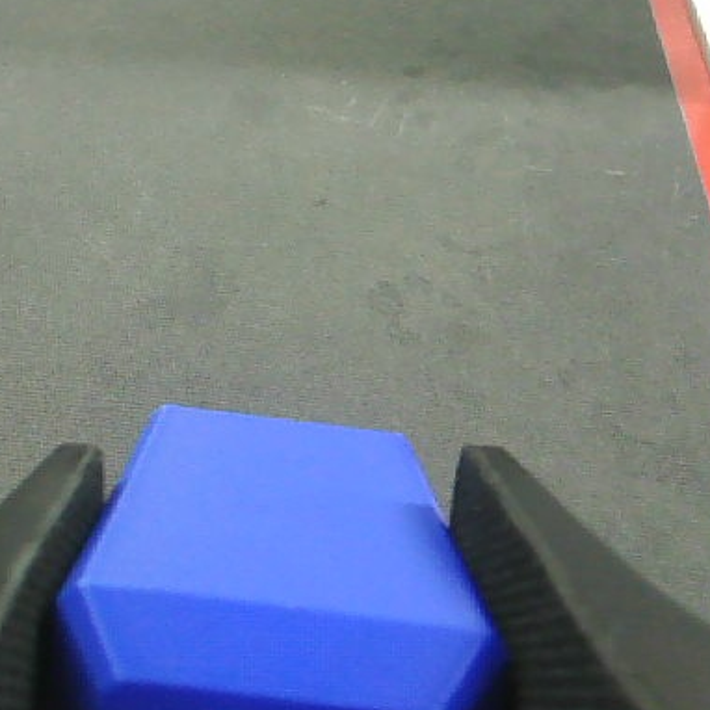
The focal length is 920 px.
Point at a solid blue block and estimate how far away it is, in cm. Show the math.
Position in the image: (270, 601)
Endpoints: (67, 583), (471, 583)
Size in pixels = 471 - 67 = 404 px
Physical size: about 4.2 cm
Depth = focal length * physical size / size in pixels = 920 * 4.2 / 404 = 9.6 cm
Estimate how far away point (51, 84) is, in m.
0.611
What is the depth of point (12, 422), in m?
0.431
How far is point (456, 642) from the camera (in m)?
0.087
